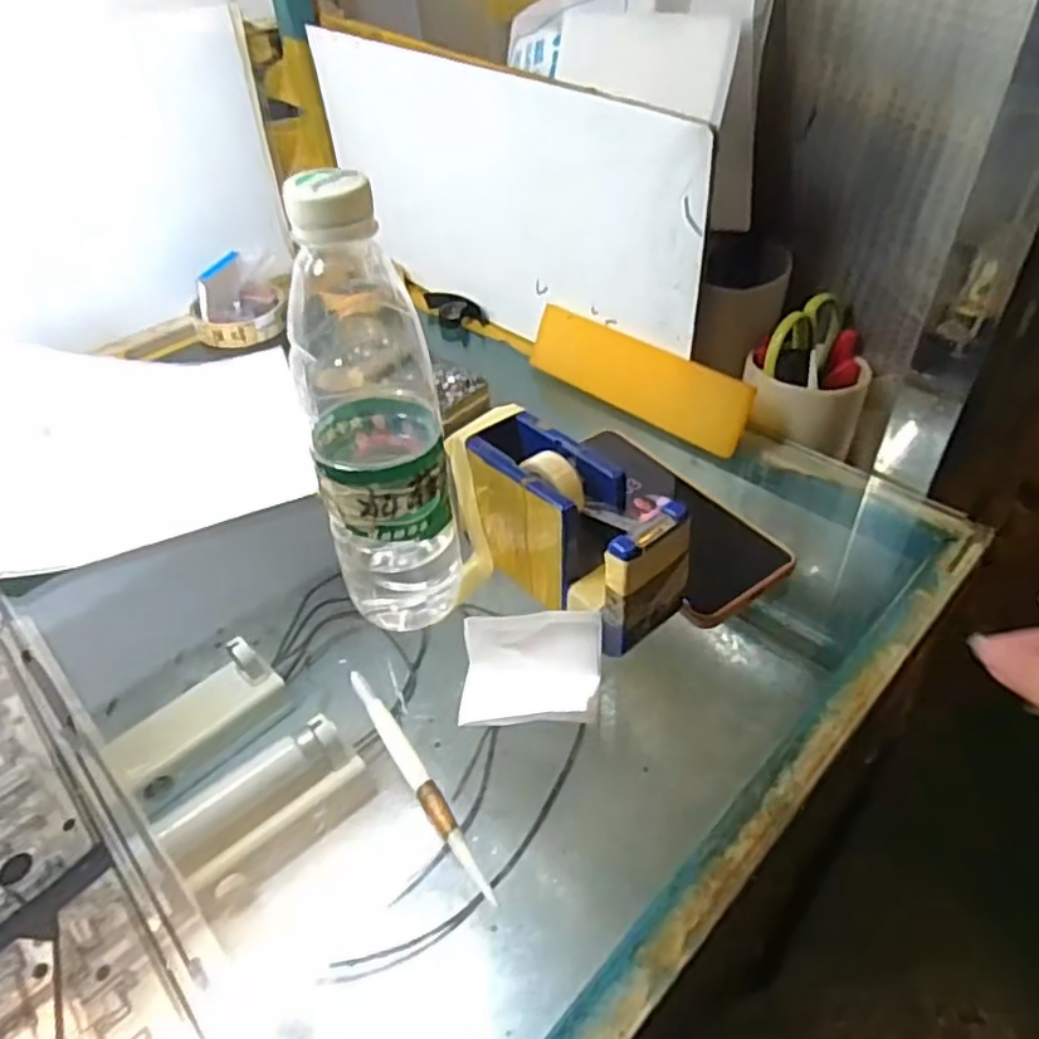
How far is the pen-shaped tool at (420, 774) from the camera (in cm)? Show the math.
Edges: (354, 671), (494, 906)
Physical size parallel to the image plane ≈ 12.3 cm
Apparent size = √((494 - 354)² + (906 - 671)²) = 274 px
Focal length ≈ 750 px
Depth = focal length × physical size / apparent size = 750 × 12.3 / 274 = 33.7 cm
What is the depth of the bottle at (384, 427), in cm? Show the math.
Edges: (317, 168), (425, 628)
Physical size parallel to the image plane ≈ 22.5 cm
Apparent size = √((425 - 317)² + (628 - 168)²) = 473 px
Depth = focal length × physical size / apparent size = 750 × 22.5 / 473 = 35.7 cm
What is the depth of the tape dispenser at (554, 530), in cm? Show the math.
Edges: (448, 439), (679, 608)
Physical size parallel to the image plane ≈ 15.0 cm
Apparent size = √((679 - 448)² + (608 - 439)²) = 286 px
Depth = focal length × physical size / apparent size = 750 × 15.0 / 286 = 39.3 cm
